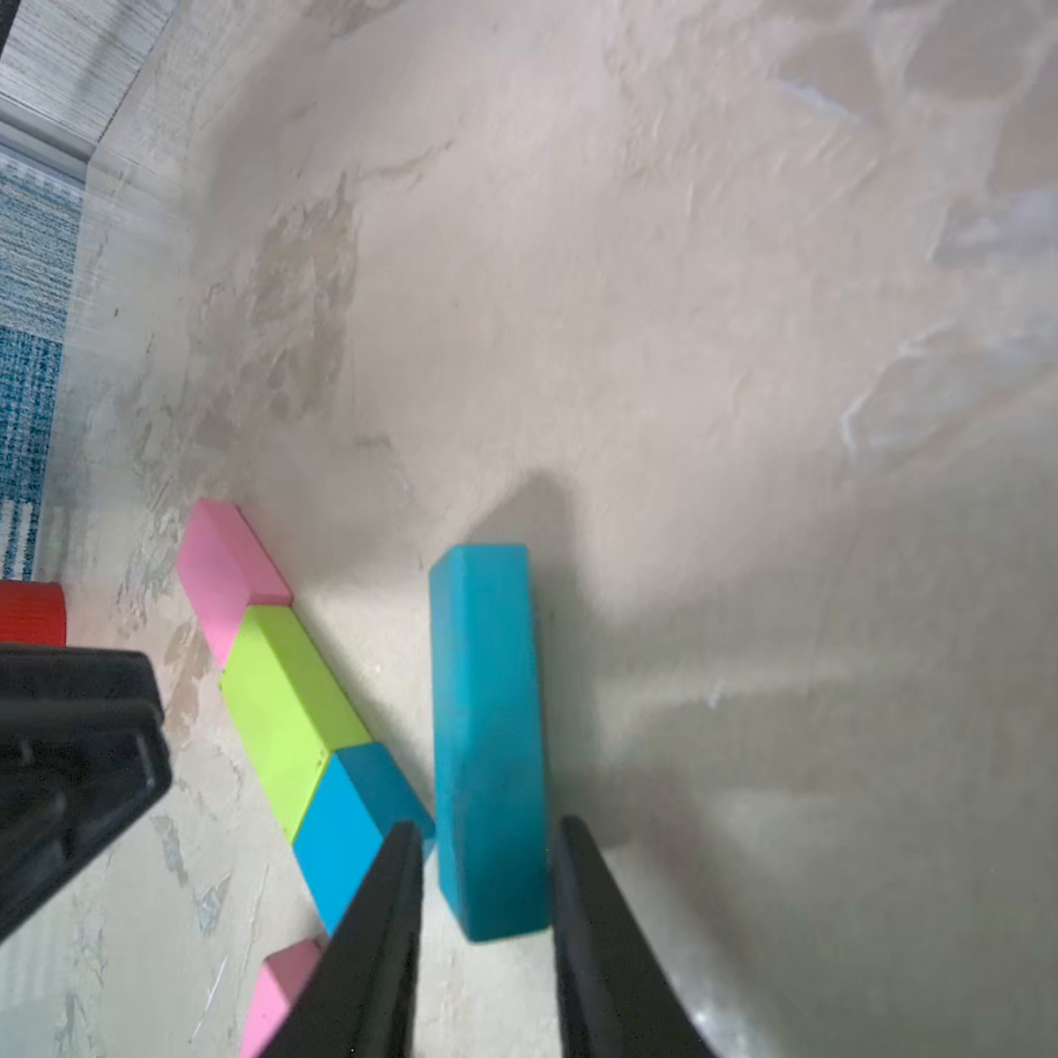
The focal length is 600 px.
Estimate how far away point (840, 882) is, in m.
0.085
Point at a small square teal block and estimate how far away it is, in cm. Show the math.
Pixel: (364, 795)
Endpoints: (302, 869), (408, 782)
Size in the image = sqrt((408 - 302)^2 + (869 - 782)^2) = 137 px
Physical size ≈ 3.4 cm
Distance from the camera = focal length * physical size / size in the image = 600 * 3.4 / 137 = 14.9 cm
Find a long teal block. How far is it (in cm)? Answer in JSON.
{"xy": [488, 721], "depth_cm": 11.0}
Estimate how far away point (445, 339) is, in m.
0.159
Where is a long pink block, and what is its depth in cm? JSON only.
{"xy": [228, 575], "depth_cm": 19.5}
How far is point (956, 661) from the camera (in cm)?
7.9
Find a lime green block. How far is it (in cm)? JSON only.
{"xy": [287, 703], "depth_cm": 16.1}
